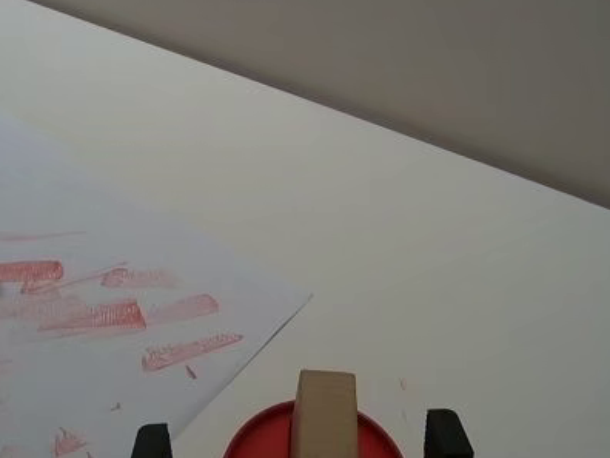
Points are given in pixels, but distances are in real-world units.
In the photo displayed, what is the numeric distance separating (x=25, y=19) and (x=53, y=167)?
19.1 cm

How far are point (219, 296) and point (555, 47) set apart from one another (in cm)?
22.5

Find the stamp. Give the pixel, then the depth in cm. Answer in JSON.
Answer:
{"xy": [322, 452], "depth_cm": 17.6}

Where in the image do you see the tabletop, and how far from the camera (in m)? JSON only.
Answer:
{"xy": [592, 310], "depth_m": 0.284}

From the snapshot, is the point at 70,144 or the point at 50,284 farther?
the point at 70,144

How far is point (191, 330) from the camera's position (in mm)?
255

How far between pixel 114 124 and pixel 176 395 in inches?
7.74

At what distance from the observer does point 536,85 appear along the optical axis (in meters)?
0.351

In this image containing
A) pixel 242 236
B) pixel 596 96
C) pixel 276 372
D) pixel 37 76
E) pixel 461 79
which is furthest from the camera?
pixel 37 76

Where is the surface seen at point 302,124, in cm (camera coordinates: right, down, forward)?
(-0.2, -6.4, 38.1)

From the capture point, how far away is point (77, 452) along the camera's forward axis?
0.680ft

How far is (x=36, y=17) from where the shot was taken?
0.460m

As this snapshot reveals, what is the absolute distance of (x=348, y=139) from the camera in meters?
0.372

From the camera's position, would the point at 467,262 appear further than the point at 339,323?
Yes

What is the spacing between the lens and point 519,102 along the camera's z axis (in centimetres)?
36.0

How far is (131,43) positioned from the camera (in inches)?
17.46

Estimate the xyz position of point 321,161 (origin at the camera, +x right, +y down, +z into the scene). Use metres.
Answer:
(0.009, -0.038, 0.354)

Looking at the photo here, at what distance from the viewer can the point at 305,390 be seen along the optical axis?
0.195 m

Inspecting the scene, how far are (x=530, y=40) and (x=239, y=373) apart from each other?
0.241 meters
